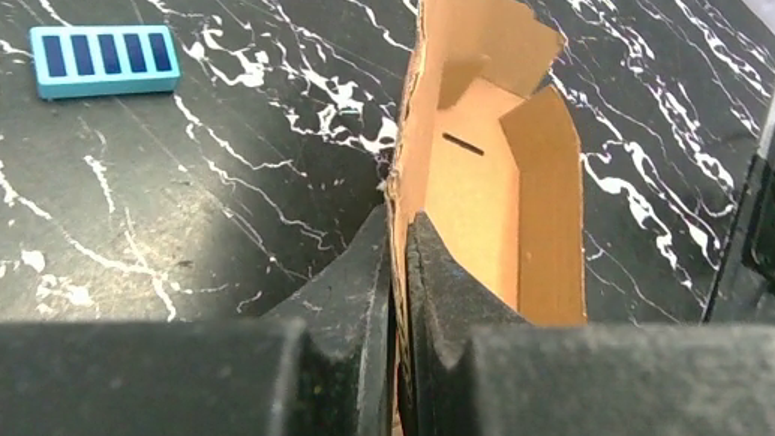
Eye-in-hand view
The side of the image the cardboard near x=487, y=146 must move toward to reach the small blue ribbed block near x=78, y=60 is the left.
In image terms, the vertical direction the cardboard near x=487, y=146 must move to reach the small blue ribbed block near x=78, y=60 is up.
